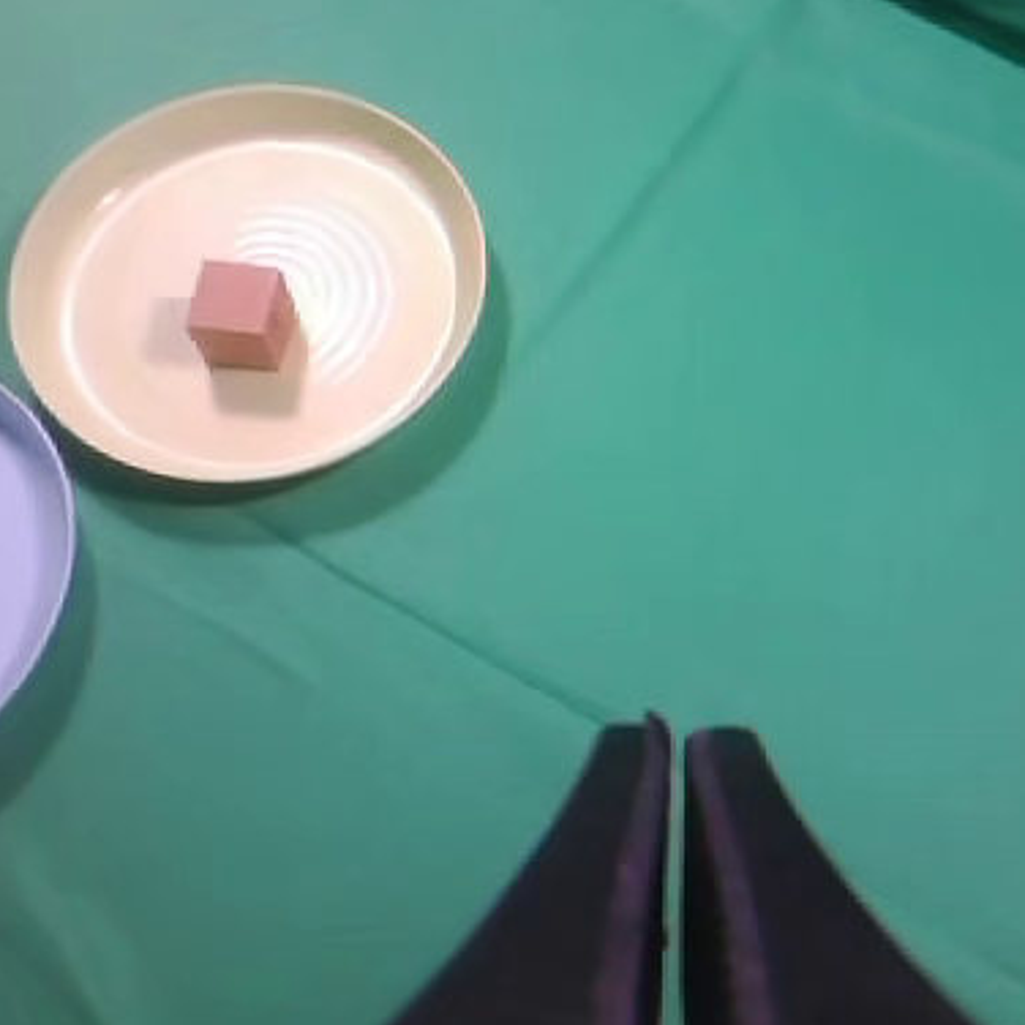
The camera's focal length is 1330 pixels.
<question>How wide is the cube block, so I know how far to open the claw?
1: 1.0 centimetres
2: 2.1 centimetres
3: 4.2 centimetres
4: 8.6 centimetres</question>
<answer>3</answer>
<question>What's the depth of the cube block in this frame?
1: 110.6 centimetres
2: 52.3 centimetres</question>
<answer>2</answer>
